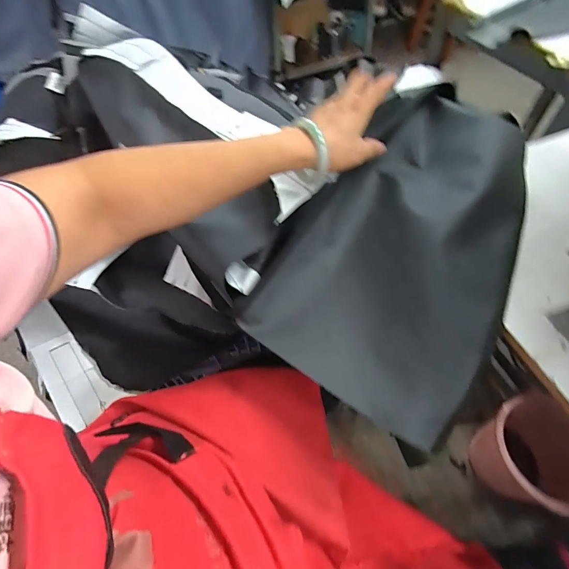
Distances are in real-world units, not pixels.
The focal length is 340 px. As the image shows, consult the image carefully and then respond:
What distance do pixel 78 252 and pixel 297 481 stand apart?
0.34 m

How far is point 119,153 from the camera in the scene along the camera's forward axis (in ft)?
1.03

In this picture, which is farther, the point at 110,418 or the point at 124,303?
the point at 124,303

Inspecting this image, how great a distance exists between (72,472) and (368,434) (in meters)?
0.89

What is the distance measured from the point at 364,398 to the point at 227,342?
30.7 centimetres

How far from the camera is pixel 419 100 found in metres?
0.48

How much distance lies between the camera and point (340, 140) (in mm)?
387

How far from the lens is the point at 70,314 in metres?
0.59

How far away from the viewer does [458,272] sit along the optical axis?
1.298 ft

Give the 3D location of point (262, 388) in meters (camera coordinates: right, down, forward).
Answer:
(-0.030, 0.143, 0.463)

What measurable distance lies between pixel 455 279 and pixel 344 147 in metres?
0.20

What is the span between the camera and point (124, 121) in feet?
1.72

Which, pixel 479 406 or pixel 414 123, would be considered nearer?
pixel 414 123

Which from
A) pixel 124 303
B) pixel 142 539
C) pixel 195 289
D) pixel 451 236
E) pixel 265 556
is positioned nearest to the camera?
pixel 142 539

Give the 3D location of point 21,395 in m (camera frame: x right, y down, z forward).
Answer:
(-0.179, 0.075, 0.225)

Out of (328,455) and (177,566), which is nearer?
(177,566)

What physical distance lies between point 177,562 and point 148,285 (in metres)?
0.37

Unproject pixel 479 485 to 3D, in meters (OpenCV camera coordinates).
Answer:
(0.477, 0.493, 0.841)

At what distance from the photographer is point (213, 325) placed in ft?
1.62

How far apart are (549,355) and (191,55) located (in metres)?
0.96

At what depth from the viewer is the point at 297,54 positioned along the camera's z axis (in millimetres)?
1825

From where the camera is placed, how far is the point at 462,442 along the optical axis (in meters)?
0.87

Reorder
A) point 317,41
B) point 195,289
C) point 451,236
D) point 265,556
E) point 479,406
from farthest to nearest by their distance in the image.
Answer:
1. point 317,41
2. point 479,406
3. point 195,289
4. point 451,236
5. point 265,556
